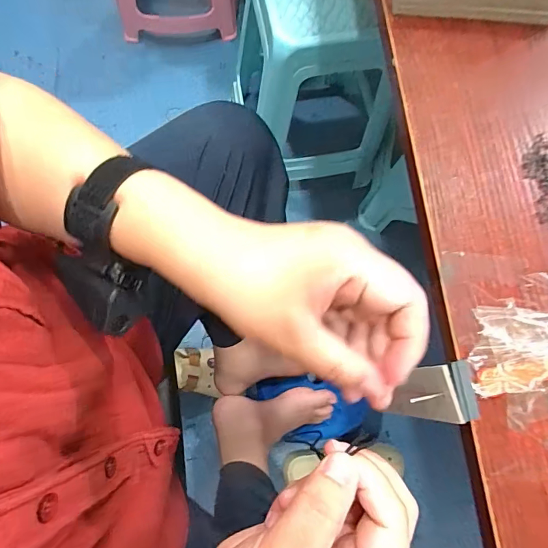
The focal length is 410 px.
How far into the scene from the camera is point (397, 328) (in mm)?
189

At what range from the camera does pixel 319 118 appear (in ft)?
3.904

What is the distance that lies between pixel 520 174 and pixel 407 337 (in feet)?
0.593

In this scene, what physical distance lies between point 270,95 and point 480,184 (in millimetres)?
561

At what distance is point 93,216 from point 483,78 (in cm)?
29.6

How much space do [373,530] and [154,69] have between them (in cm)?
138.8

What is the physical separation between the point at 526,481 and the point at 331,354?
13.9cm

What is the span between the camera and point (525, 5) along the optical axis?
1.062 feet

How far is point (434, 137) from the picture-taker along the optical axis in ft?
0.984

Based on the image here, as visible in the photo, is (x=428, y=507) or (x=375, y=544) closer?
(x=375, y=544)

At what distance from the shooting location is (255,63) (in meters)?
1.004

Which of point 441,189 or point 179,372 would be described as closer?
point 441,189

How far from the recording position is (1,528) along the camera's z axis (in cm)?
16.3

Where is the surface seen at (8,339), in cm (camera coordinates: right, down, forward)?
(-13.2, 3.3, 19.3)

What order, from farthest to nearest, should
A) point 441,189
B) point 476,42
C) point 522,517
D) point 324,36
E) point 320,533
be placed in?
point 324,36 > point 476,42 > point 441,189 > point 522,517 > point 320,533

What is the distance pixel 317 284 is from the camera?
0.612 ft

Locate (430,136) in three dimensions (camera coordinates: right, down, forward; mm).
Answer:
(108, -97, 298)

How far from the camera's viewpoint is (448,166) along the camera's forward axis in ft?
0.960

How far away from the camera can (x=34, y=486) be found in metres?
0.186

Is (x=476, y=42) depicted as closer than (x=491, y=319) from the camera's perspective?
No

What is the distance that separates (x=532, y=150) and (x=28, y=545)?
37.8 cm

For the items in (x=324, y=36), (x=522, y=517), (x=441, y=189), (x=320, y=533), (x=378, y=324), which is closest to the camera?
(x=320, y=533)

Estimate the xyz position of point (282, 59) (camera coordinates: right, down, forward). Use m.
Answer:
(0.011, -0.356, 0.685)
